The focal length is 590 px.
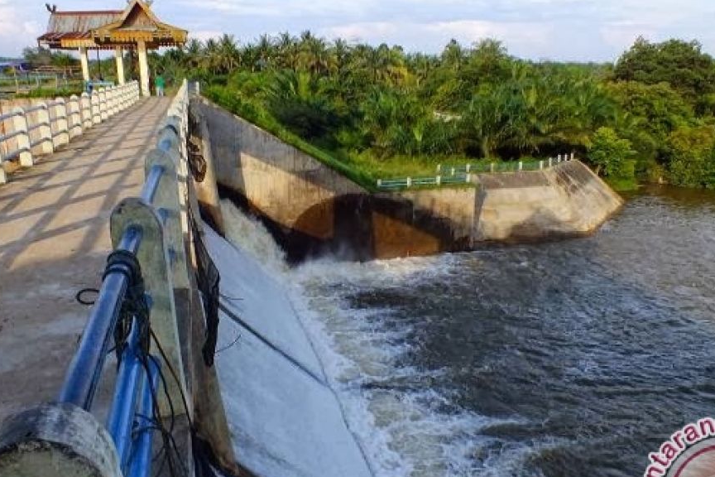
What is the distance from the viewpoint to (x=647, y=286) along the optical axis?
68.5ft

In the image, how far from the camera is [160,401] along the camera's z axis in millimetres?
3391

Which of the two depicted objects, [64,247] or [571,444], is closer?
[64,247]

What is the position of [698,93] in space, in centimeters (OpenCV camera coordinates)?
(2849, -1209, 5190)

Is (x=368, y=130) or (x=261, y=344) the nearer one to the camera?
(x=261, y=344)

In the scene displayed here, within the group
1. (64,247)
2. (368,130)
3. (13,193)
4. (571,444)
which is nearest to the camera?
(64,247)

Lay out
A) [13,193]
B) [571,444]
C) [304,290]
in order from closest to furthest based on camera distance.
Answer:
[13,193], [571,444], [304,290]

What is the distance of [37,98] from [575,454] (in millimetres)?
28495

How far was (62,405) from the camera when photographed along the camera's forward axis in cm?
135

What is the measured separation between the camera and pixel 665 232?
28.6 metres

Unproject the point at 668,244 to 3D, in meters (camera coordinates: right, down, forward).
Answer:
(13.36, 0.30, 26.37)

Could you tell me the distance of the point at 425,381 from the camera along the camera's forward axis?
1326 centimetres

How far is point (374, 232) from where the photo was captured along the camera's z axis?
74.4 feet

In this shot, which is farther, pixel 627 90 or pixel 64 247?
pixel 627 90

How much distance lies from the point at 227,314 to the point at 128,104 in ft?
70.5

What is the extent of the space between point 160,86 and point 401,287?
22753mm

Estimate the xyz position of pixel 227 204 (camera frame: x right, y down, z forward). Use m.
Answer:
(-4.34, -1.13, 19.62)

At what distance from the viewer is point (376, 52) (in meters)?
49.9

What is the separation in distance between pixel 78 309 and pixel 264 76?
3716cm

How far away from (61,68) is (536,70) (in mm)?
37155

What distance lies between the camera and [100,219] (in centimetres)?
807

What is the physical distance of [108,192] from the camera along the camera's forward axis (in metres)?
9.79

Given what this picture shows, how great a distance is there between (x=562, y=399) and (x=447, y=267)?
9075 millimetres
